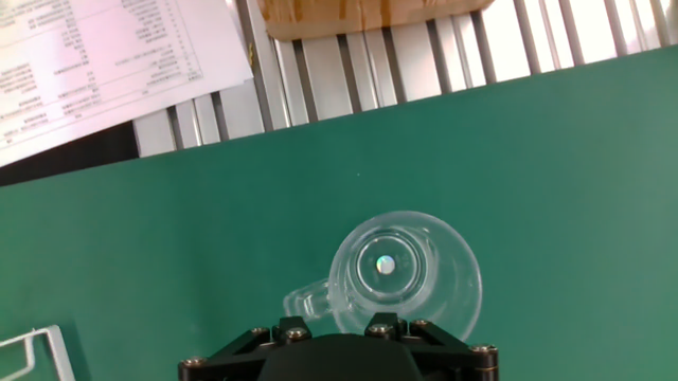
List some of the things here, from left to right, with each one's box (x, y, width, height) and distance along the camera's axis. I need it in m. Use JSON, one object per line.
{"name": "white printed paper", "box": [0, 0, 252, 166], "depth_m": 0.417}
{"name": "white plastic frame", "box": [0, 325, 75, 56], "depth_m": 0.401}

